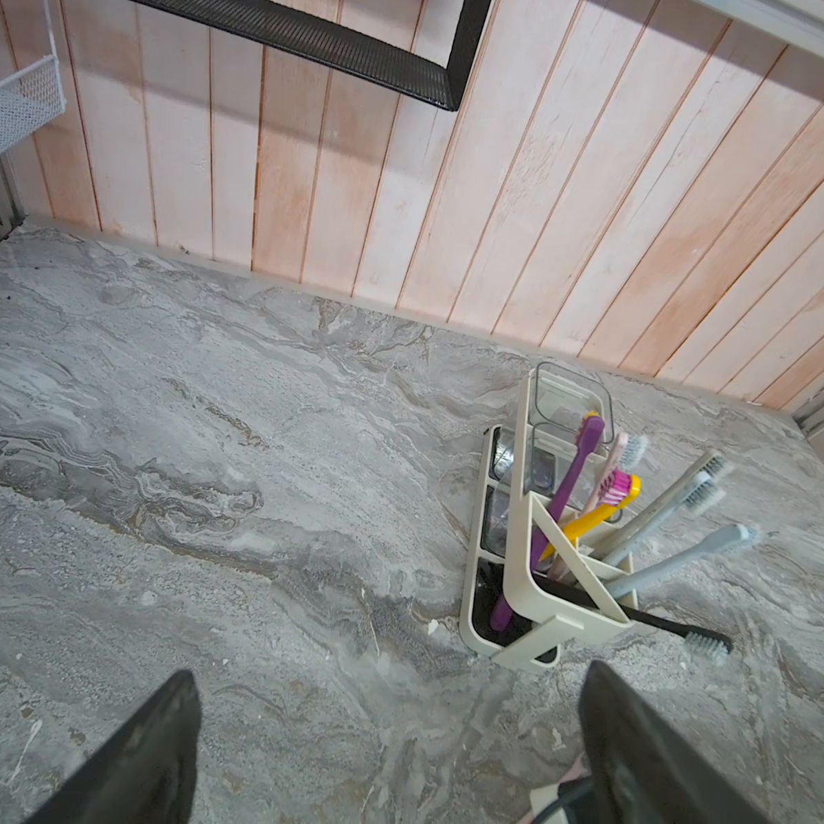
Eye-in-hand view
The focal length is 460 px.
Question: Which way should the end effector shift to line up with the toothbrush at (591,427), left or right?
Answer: right

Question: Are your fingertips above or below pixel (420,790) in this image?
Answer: above

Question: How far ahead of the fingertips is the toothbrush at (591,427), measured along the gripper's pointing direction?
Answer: ~208 mm

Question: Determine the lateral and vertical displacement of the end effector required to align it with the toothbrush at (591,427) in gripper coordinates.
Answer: 133 mm right / 53 mm down

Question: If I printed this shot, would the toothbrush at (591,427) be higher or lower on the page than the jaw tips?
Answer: higher

